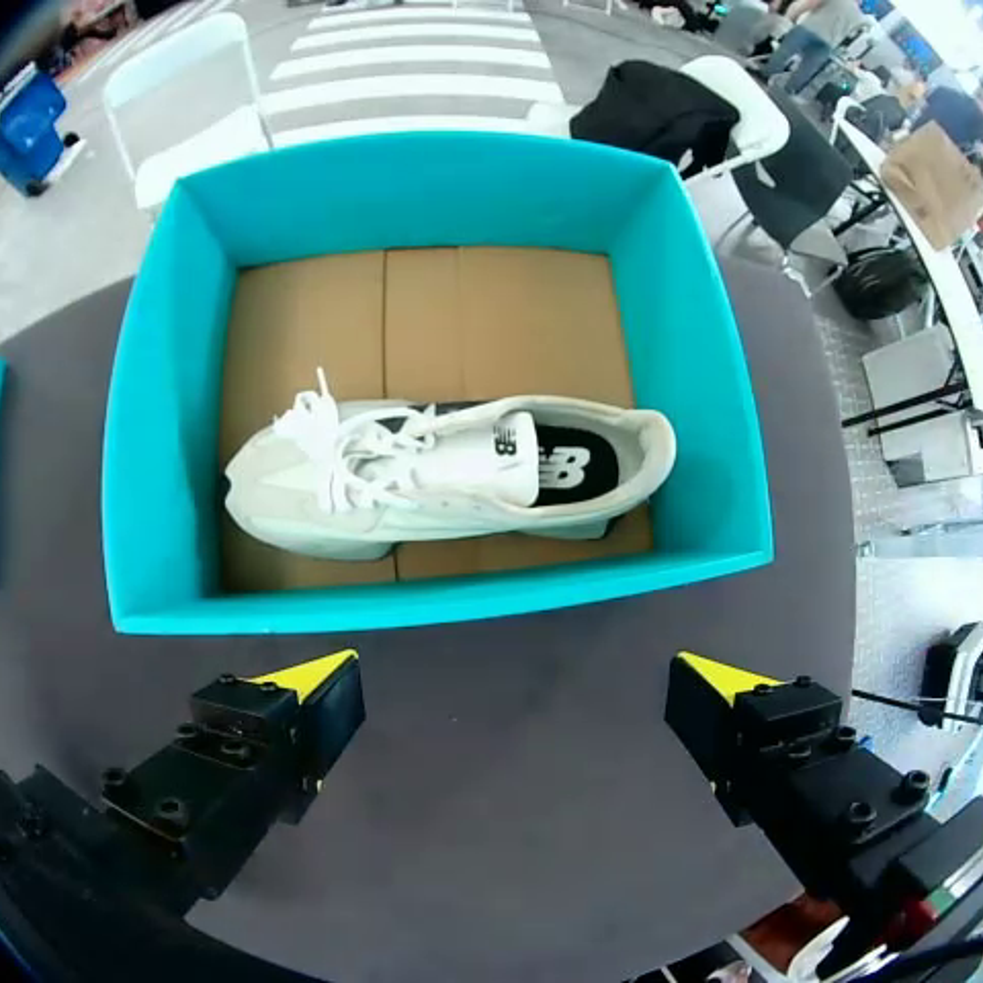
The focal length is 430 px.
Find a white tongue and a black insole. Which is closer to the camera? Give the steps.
White tongue: pixel (492, 459), depth ≈ 22.6 cm
Black insole: pixel (578, 461), depth ≈ 27.3 cm
Depths: 22.6 < 27.3
Closer to the camera: white tongue
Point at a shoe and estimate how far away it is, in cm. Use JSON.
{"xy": [347, 480], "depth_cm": 22.2}
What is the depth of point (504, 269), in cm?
34.3
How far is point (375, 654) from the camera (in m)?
0.30
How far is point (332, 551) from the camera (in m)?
0.27
